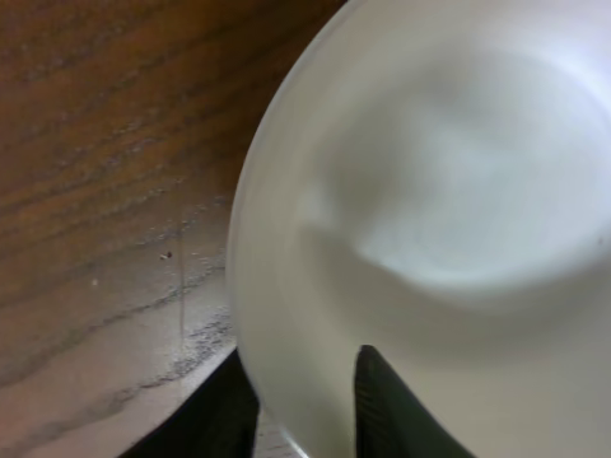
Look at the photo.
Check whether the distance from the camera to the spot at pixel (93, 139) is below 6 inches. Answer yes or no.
yes
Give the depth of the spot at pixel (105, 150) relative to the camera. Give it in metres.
0.111 metres
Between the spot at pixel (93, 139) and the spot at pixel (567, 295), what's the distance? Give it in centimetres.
13.7 centimetres
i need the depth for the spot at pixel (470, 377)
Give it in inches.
4.7 inches
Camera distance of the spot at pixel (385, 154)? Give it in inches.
4.1 inches
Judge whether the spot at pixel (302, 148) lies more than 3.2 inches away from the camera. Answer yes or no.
yes
